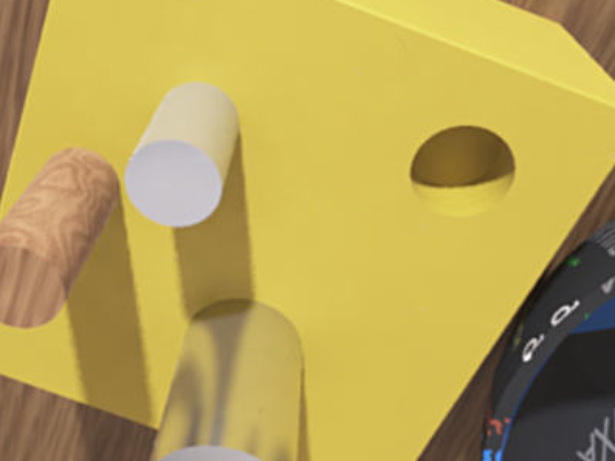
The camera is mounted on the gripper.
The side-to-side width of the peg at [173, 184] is 17 mm.
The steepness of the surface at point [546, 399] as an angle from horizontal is 53°.
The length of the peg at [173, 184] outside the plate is 29 mm.
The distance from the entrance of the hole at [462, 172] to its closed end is 14 mm.
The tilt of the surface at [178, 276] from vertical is 90°.
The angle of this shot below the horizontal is 59°.
